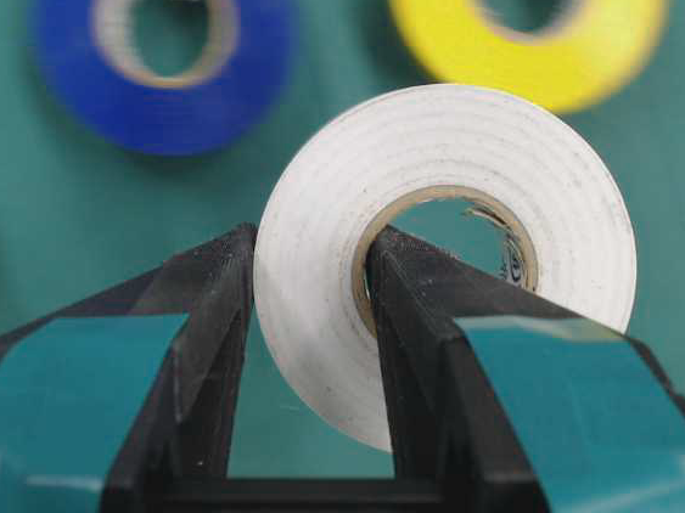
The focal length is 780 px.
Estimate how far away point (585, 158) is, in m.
0.135
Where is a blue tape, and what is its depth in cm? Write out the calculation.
Position in the image: (157, 120)
Endpoints: (37, 42), (288, 42)
Apparent span = 288 - 37 = 251 px
Real span ≈ 7.2 cm
Distance from the camera = focal length × real span / apparent span = 780 × 7.2 / 251 = 22.4 cm
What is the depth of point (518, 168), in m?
0.135
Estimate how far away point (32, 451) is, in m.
0.072
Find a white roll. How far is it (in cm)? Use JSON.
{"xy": [425, 142], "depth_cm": 13.6}
